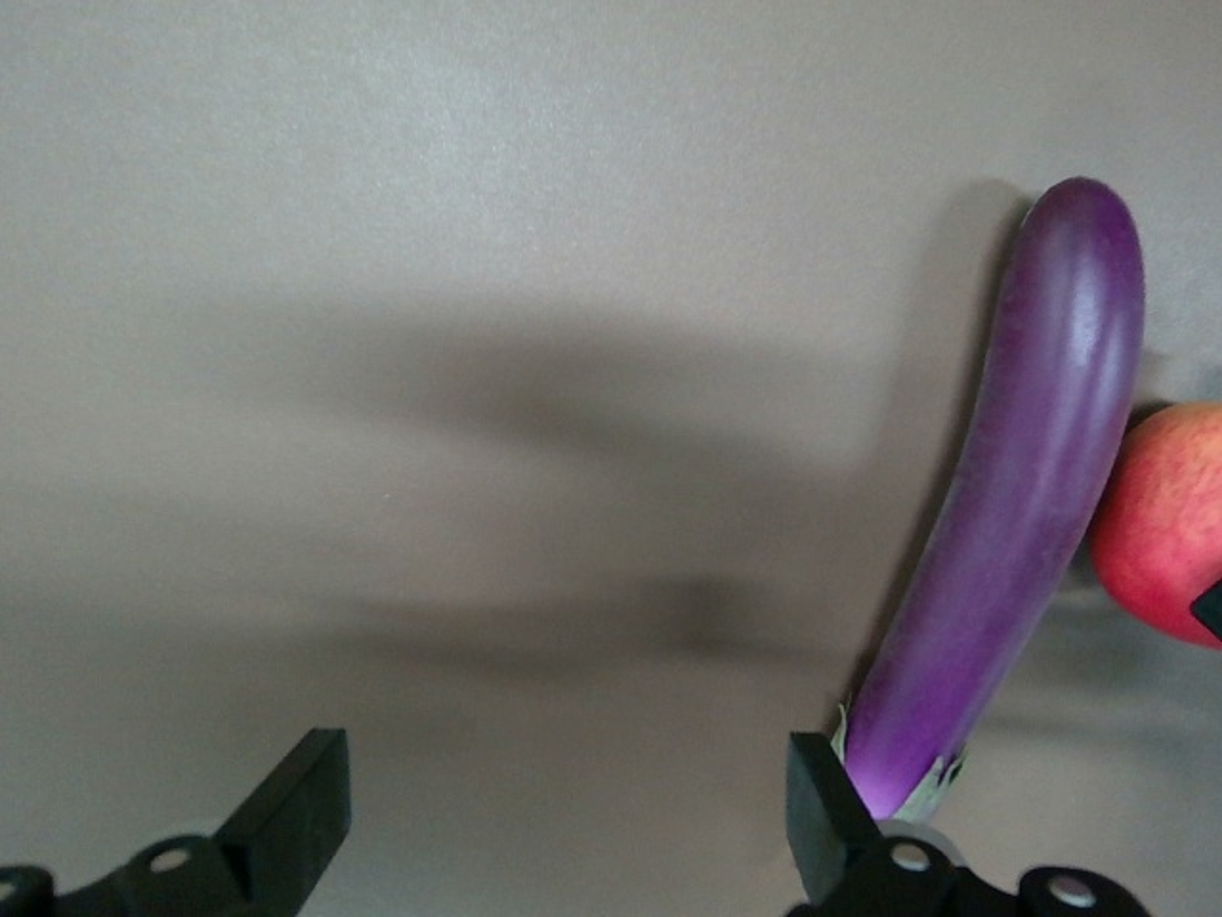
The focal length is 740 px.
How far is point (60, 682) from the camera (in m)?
0.226
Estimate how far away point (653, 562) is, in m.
0.239
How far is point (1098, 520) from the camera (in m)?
0.230
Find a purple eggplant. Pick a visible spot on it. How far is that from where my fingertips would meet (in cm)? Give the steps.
Where the fingertips would meet: at (570, 746), depth ≈ 16.4 cm
Purple eggplant: at (1054, 400), depth ≈ 20.5 cm
Forward = object depth - fingertip depth = 20.5 - 16.4 = 4.1 cm
Right of the fingertips ≈ 13.3 cm
Down from the fingertips ≈ -8.1 cm
Straight-line distance = √(forward² + right² + down²) = √(4.1² + 13.3² + (-8.1)²) = 16.1 cm
